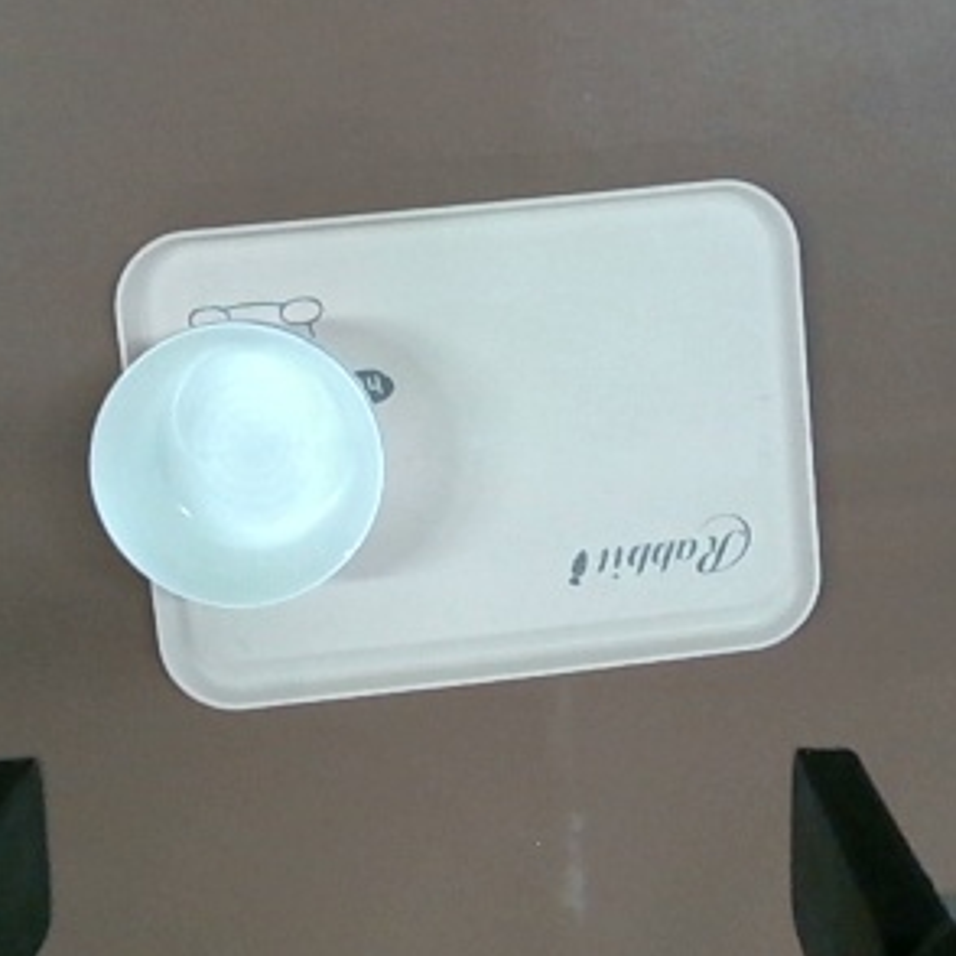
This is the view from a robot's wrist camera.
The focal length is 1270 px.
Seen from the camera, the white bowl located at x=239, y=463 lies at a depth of 557 mm.
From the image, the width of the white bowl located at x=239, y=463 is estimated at 119 mm.
